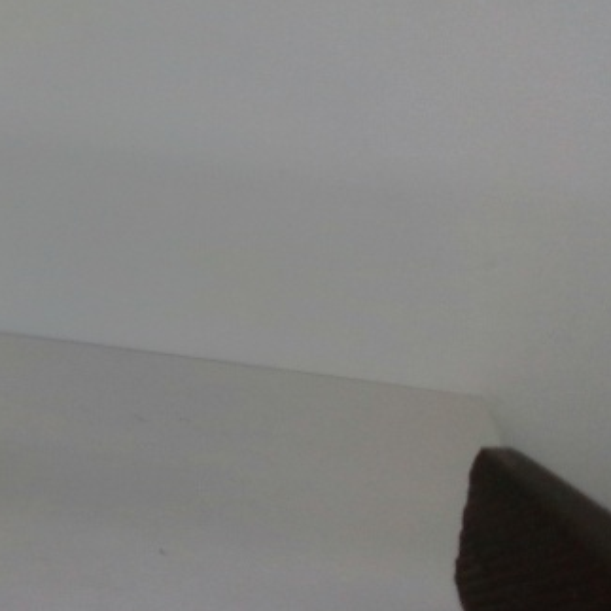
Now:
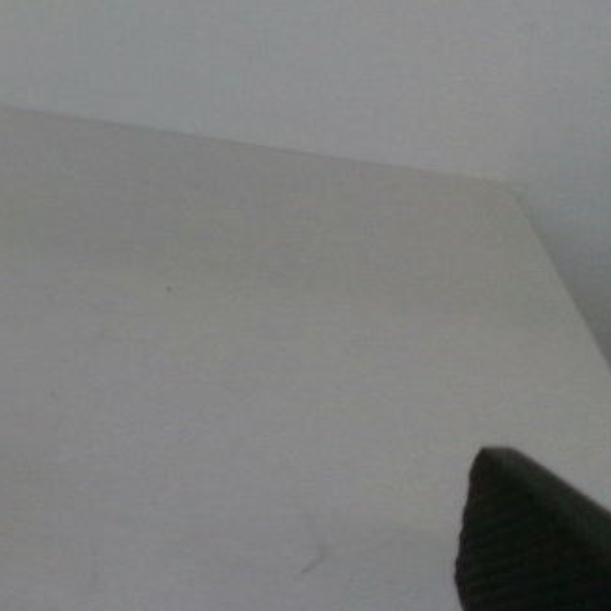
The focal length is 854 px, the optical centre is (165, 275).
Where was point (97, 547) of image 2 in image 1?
out of view
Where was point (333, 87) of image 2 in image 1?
[311, 312]
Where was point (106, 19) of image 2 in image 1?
[99, 254]
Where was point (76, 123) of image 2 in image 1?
[71, 347]
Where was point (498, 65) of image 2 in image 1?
[464, 293]
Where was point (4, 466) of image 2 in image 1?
out of view
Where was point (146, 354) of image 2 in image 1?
out of view
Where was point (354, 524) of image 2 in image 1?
out of view
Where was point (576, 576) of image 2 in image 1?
on the gripper
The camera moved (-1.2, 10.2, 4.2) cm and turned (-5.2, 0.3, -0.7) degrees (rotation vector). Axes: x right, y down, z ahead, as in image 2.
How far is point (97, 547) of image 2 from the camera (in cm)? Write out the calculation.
Match in image 1: out of view, so can't triangulate
Depth ≈ 29.6 cm
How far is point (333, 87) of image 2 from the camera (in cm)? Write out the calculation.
Match in image 1: (311, 312)
Lens distortion: small
Without the rotation = (311, 312) rotated by (5.2, -0.3, 0.7) degrees = (306, 236)
Disparity in y = 236 - 87 = 149 px
Pixels from centre = 236 - 275 = -39 px
Depth = (focal length * move down - pixels from centre * move ahead) / disparity = (854 * 10.2 - (-39) * 4.2) / 149 = (8710.8 - (-163.8)) / 149 = 8874.6 / 149 = 59.6 cm
